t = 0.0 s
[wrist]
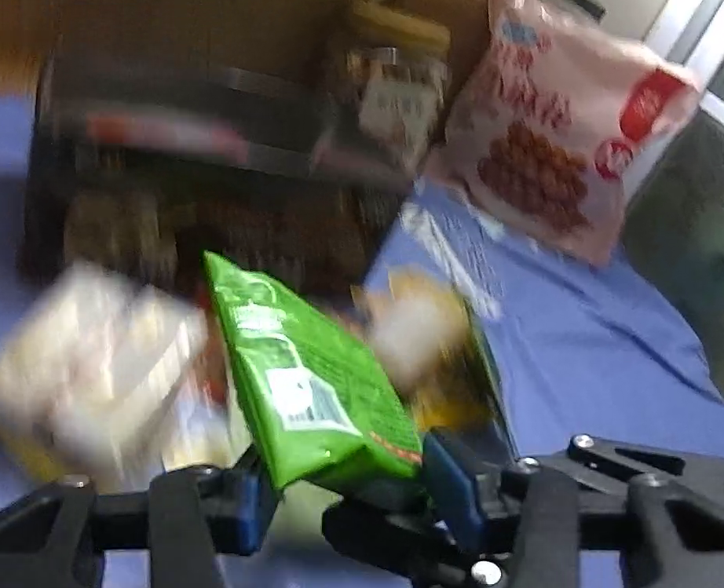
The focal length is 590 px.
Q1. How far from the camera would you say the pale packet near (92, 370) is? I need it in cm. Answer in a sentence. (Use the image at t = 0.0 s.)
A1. It's roughly 19.3 centimetres from the lens.

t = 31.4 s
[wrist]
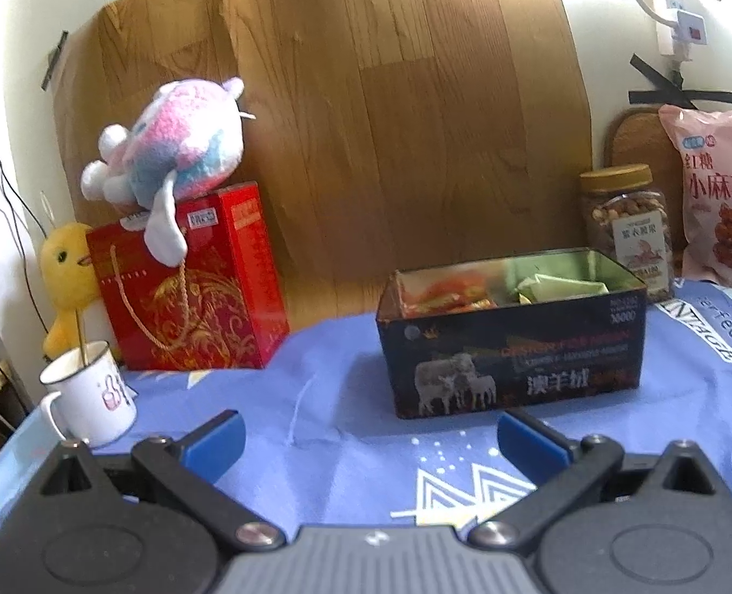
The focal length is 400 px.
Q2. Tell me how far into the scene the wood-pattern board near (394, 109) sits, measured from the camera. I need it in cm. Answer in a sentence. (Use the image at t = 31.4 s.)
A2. It's 42.9 centimetres away.

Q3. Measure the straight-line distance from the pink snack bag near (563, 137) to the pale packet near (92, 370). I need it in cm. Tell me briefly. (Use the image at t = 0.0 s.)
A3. About 46.3 centimetres apart.

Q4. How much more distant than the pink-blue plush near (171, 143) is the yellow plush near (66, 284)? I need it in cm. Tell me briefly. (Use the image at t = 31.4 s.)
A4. By about 7.2 centimetres.

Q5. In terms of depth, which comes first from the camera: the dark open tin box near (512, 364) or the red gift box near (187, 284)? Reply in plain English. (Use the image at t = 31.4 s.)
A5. The dark open tin box, by the look of it.

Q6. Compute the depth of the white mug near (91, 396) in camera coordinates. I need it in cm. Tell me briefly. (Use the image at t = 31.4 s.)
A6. Approximately 31.0 centimetres.

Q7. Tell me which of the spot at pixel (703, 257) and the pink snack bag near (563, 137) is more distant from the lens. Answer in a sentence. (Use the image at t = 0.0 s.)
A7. That's the spot at pixel (703, 257).

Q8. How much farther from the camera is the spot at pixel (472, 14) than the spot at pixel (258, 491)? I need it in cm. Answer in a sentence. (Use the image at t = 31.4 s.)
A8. It's 12.2 centimetres farther away.

